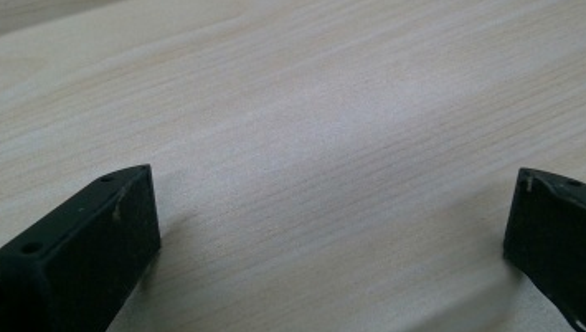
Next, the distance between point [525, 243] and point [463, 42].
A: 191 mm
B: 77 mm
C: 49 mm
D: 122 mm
B

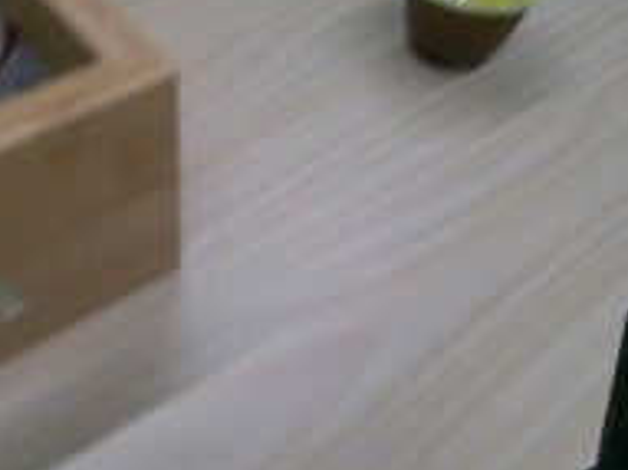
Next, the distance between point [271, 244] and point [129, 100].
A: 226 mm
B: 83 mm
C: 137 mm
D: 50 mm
B

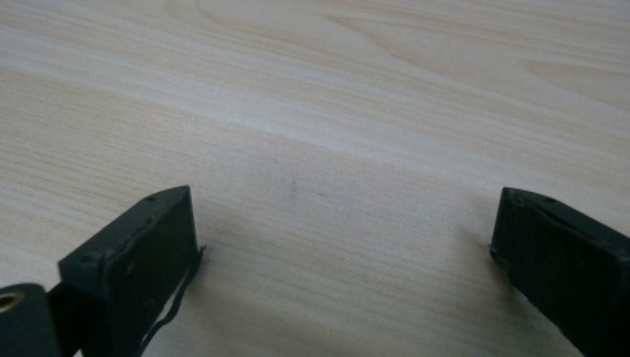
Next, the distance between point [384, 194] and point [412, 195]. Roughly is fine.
10 mm

